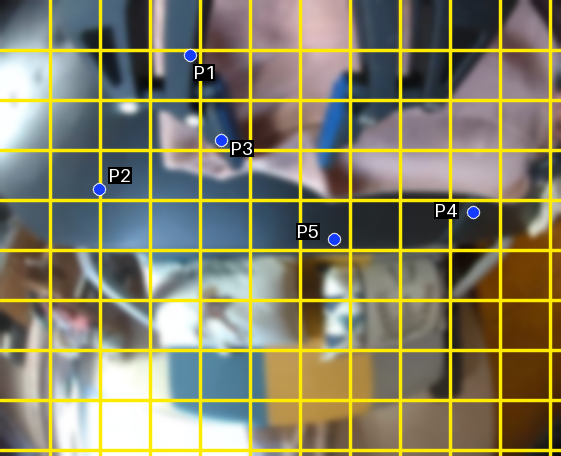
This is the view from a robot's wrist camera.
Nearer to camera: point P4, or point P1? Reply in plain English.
Point P1 is the nearer one.
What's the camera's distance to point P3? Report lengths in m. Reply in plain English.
Close to 0.09 m.
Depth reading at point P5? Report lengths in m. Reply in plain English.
Maybe 0.31 m.
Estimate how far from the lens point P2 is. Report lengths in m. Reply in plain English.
Approximately 0.22 m.
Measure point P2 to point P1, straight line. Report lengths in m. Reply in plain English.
They're about 0.27 m apart.
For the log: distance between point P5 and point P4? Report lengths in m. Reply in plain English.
Just about 0.26 m.
